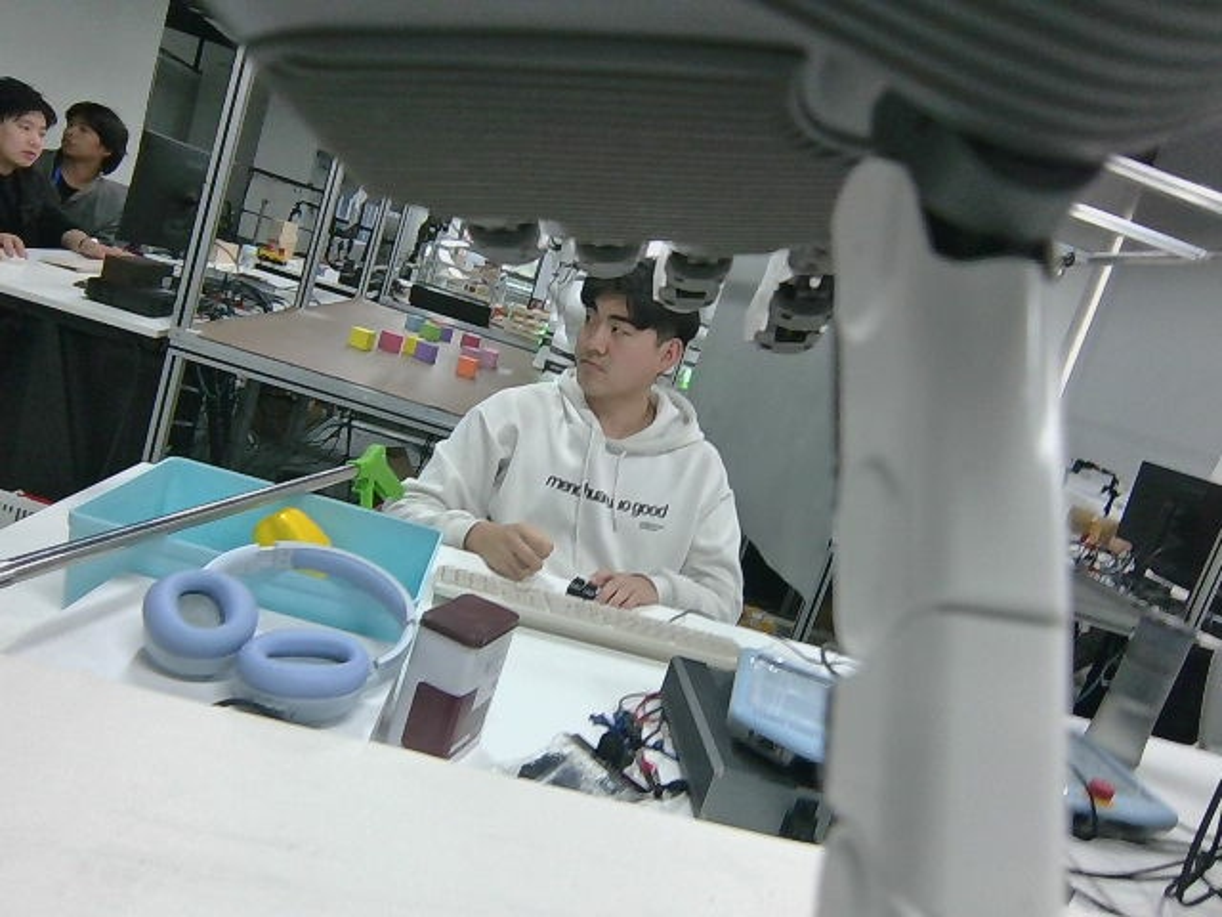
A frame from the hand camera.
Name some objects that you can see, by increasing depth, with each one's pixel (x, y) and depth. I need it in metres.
blue headphones: [304, 677], 0.630 m
metal rod: [41, 560], 0.651 m
light blue plastic case: [778, 707], 0.869 m
yellow object: [289, 524], 0.952 m
light blue plastic bin: [407, 551], 1.011 m

